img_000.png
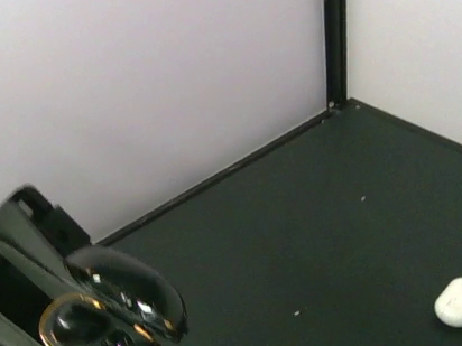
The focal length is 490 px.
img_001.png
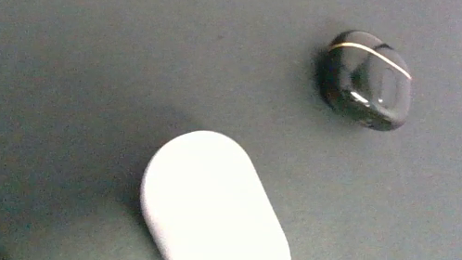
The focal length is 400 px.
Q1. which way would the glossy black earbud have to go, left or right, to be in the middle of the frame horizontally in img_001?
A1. left

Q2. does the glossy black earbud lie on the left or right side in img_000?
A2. left

